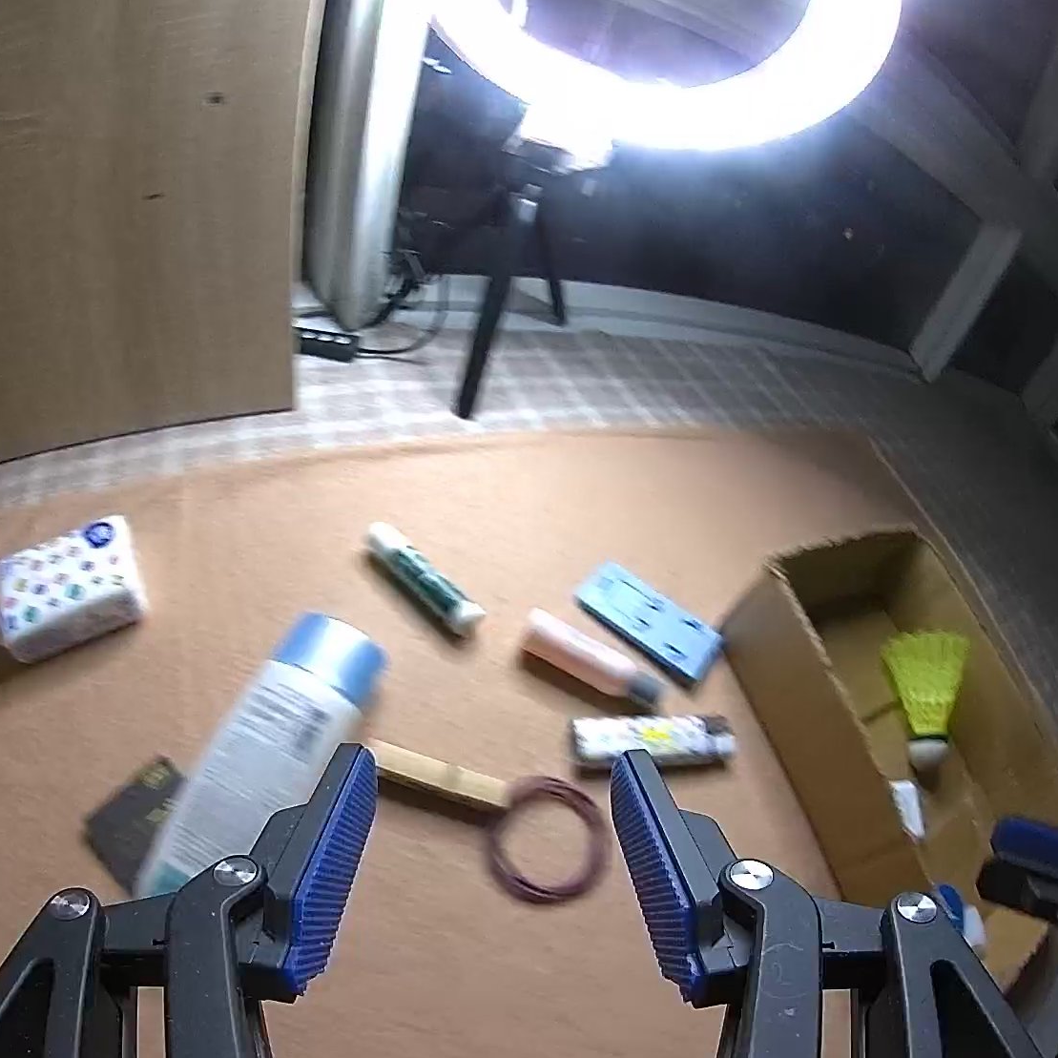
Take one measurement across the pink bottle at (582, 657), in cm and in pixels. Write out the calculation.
Physical span ≈ 7.2 cm
Edges: (524, 627), (660, 699)
Span in the image = √((660 − 524)² + (699 − 627)²) = 154 px
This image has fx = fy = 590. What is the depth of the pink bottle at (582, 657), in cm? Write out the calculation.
Depth = focal length × physical span / span in the image = 590 × 7.2 / 154 = 27.6 cm
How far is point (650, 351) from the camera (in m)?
0.50
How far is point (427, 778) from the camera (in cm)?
22.3
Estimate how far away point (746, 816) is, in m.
0.25
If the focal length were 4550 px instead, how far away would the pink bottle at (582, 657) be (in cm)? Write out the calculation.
Depth = focal length × physical span / span in the image = 4550 × 7.2 / 154 = 212.7 cm
